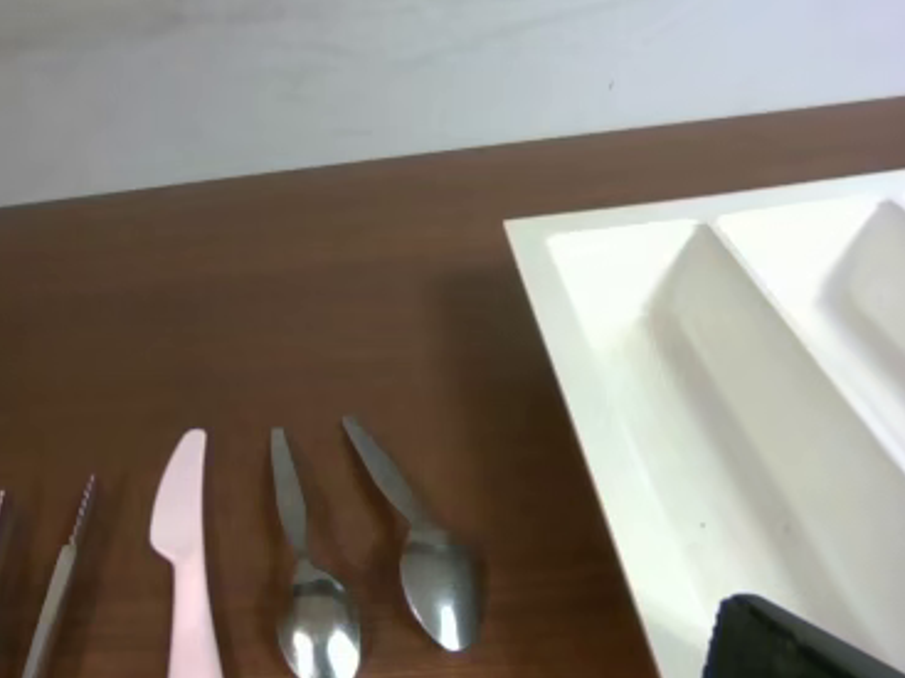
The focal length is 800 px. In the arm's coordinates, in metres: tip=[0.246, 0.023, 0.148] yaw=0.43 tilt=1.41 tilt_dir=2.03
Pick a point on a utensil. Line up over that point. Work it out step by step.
Utensil: at (435, 565)
Spot straight below the gripper: below the picture
Error right in the picture ≈ 0.014 m
Error up in the picture ≈ 0.129 m
Picture right, in the arm's axes = (cos(yaw), sin(yaw)) = (cos(0.43), sin(0.43)) = (0.909, 0.417)
Picture up, in the arm's axes = (-sin(yaw), cos(yaw)) = (-0.417, 0.909)
Move = error right × picture right + error up × picture up = 0.014 × (0.909, 0.417) + 0.129 × (-0.417, 0.909) = (-0.041, 0.123) m
Target = tip + move = (0.246, 0.023) + (-0.041, 0.123) = (0.205, 0.146) m
Distance to move = √((-0.041)² + 0.123²) = 0.130 m
Lined up already (within 0.02 m)? 0.130 ≥ 0.02, so no
